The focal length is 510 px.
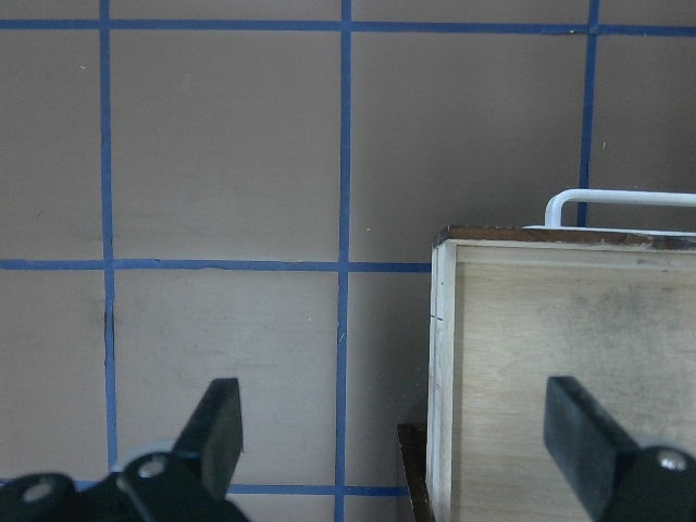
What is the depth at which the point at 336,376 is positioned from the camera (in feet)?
1.724

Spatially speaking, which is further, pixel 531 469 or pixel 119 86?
pixel 119 86

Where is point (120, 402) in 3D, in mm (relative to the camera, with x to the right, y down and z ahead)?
(-246, 149, 529)

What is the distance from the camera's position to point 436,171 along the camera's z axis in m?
0.510

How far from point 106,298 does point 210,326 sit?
0.111 meters

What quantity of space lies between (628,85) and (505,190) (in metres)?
0.159

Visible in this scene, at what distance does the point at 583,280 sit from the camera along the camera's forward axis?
1.349 ft

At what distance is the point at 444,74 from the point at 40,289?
1.521 feet

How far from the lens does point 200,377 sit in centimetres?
52.6

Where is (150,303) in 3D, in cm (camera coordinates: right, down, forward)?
(-21.1, 4.5, 52.1)

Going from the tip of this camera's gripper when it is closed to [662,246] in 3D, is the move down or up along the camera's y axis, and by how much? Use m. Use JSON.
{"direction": "up", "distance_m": 0.048}

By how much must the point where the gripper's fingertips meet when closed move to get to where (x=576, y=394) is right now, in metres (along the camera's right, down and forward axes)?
(0.044, -0.005, -0.031)

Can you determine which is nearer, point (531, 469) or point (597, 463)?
point (597, 463)

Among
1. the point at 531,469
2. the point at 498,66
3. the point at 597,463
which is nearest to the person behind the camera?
the point at 597,463

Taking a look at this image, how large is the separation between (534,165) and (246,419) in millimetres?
392

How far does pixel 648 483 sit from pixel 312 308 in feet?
1.450

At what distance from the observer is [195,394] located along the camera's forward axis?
52.7 cm

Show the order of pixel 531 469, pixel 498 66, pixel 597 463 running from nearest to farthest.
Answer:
1. pixel 597 463
2. pixel 531 469
3. pixel 498 66

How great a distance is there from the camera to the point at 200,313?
1.711 ft

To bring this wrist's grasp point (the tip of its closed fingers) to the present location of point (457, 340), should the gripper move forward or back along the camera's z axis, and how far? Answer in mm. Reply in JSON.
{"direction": "forward", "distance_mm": 247}

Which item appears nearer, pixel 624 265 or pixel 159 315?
pixel 624 265

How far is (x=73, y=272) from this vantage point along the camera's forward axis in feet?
1.701

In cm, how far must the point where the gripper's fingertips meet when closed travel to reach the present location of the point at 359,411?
38.7

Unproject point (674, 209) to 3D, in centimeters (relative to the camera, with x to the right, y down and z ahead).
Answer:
(32.1, -5.1, 51.2)

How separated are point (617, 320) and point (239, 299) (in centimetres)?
34.8

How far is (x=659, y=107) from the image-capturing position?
19.87 inches

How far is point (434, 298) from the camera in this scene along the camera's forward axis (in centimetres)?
40.9
